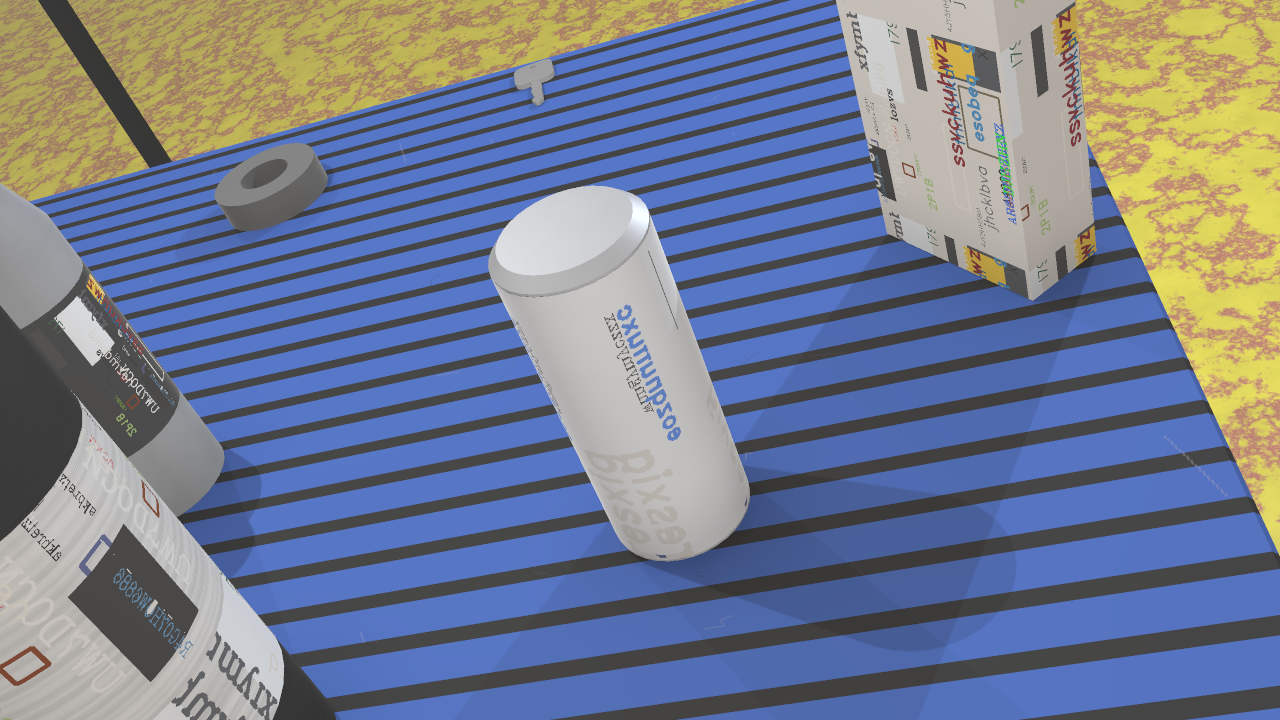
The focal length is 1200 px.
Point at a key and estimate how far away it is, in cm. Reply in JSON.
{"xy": [534, 78], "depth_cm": 77.1}
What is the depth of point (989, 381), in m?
0.455
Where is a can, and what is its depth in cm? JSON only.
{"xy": [623, 368], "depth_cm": 37.4}
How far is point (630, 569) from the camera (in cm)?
44.0
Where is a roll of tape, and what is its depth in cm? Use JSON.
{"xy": [271, 187], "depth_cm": 73.3}
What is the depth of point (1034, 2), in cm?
41.0
